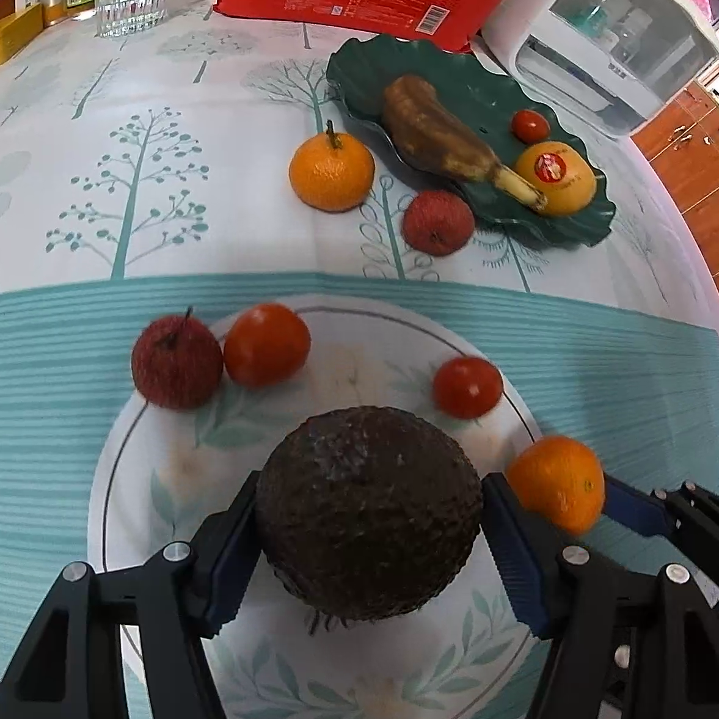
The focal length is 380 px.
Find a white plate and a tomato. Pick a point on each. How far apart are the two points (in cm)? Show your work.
White plate: at (368, 690), depth ≈ 11.2 cm
Tomato: at (267, 346), depth ≈ 11.9 cm
Gap across the image ≈ 13.8 cm
Depth gap = 11.9 - 11.2 = 0.7 cm
Total distance = √(gap across the image² + depth gap²) = √(13.8² + 0.7²) = 13.8 cm
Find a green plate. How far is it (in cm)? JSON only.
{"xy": [484, 97], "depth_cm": 25.6}
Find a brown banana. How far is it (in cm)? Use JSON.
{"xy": [426, 133], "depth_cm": 13.9}
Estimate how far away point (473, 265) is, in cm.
19.0
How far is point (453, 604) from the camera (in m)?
0.134
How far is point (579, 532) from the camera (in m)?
0.125
